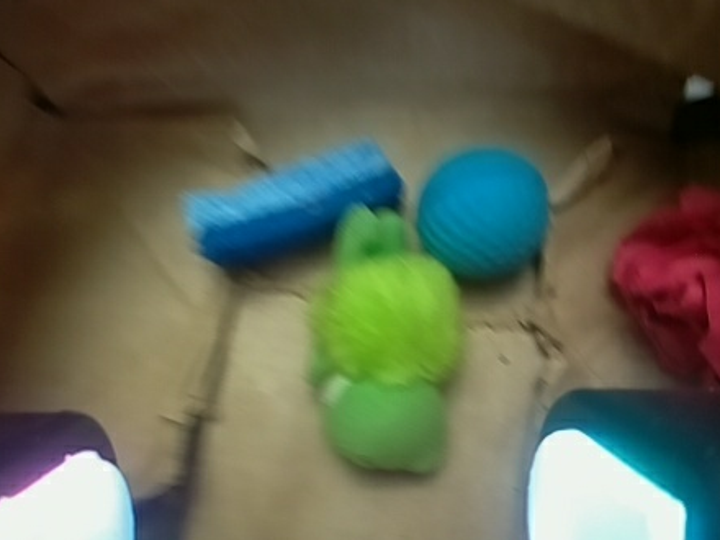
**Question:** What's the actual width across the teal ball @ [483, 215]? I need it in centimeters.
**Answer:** 3.7 centimeters.

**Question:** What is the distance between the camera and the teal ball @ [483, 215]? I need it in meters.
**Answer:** 0.150 meters.

